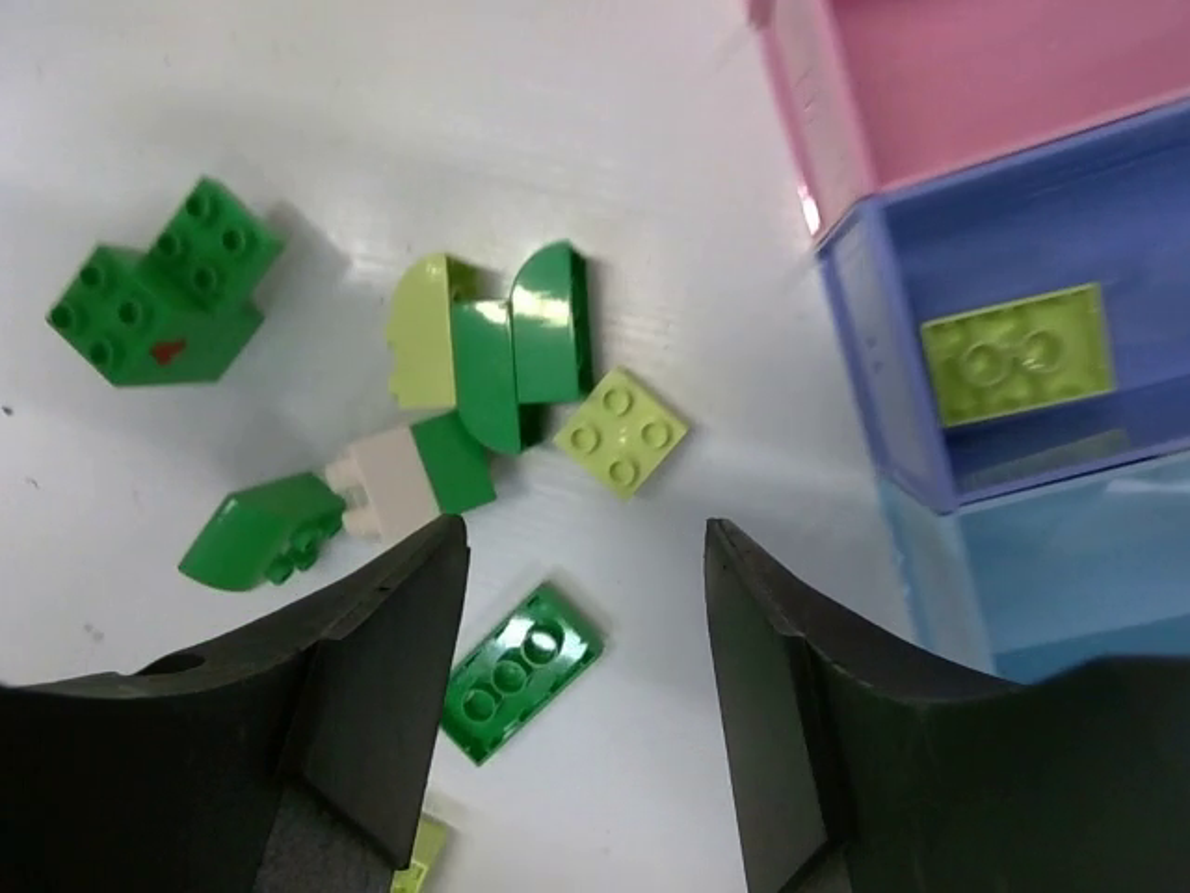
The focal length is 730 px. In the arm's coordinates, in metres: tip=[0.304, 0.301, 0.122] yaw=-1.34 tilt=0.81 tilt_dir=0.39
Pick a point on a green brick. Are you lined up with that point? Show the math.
Green brick: pixel (543, 642)
Spot straight below the gripper: (638, 481)
Offset right in the picture ≈ -0.035 m
Offset up in the picture ≈ -0.060 m
Picture right, in the arm's axes = (cos(yaw), sin(yaw)) = (cos(-1.34), sin(-1.34)) = (0.229, -0.973)
Picture up, in the arm's axes = (-sin(yaw), cos(yaw)) = (0.973, 0.229)
Move = offset right × picture right + offset up × picture up = -0.035 × (0.229, -0.973) + (-0.060) × (0.973, 0.229) = (-0.066, 0.020) m
New position = tip + move = (0.304, 0.301) + (-0.066, 0.020) = (0.238, 0.321) m
Distance to move = √((-0.066)² + 0.020²) = 0.069 m
Lined up (within 0.02 m)? 0.069 ≥ 0.02, so no
